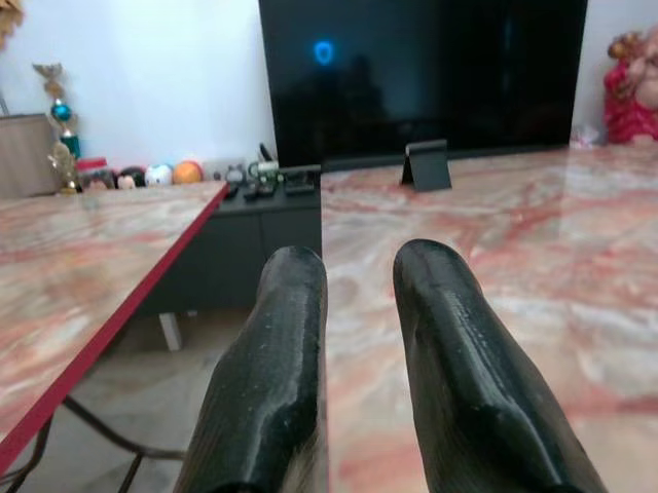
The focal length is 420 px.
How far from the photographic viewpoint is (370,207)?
2.149 feet

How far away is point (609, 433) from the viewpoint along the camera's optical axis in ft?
0.74

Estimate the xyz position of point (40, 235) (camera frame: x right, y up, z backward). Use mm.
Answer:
(-474, 17, -672)

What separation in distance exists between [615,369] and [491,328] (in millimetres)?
264

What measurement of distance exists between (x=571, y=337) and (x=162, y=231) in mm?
552

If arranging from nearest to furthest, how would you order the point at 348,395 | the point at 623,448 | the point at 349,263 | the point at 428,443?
1. the point at 428,443
2. the point at 623,448
3. the point at 348,395
4. the point at 349,263

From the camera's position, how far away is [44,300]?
0.44m

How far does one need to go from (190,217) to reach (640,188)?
0.69 meters

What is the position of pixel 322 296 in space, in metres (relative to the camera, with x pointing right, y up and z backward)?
(-0.002, -0.010, -0.087)

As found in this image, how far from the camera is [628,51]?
4.541ft

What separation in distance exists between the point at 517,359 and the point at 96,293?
1.575ft

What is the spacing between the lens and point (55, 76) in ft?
4.76

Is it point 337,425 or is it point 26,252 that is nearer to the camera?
point 337,425

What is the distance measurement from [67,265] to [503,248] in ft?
1.75

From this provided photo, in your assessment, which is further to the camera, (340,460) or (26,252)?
(26,252)

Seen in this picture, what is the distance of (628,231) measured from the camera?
18.54 inches

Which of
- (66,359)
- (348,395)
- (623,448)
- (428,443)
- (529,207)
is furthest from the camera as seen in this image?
(529,207)

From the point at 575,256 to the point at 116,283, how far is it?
0.49 m

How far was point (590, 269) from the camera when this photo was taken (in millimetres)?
396

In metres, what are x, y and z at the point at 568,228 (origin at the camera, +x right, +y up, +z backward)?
(0.280, 0.021, -0.498)

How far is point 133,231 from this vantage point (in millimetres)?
648

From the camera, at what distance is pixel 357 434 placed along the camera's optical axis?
9.50 inches

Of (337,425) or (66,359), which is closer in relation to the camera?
(337,425)
